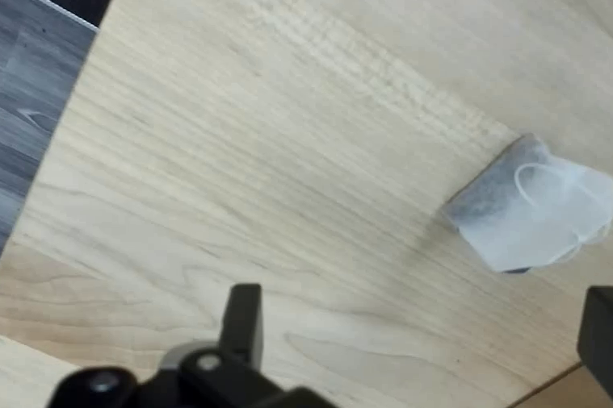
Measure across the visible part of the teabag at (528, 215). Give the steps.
Actual size ≈ 4.1 cm
Edges: (483, 258), (583, 166)
Size in pixels = sqrt((583 - 483)^2 + (258 - 166)^2) = 136 px
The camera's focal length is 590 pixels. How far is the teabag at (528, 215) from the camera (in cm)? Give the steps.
Distance = focal length * actual size / size in pixels = 590 * 4.1 / 136 = 17.8 cm
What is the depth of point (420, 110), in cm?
20.6
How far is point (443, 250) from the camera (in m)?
0.231
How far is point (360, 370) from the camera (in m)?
0.255
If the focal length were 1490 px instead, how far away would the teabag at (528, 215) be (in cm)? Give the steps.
Distance = focal length * actual size / size in pixels = 1490 * 4.1 / 136 = 44.9 cm
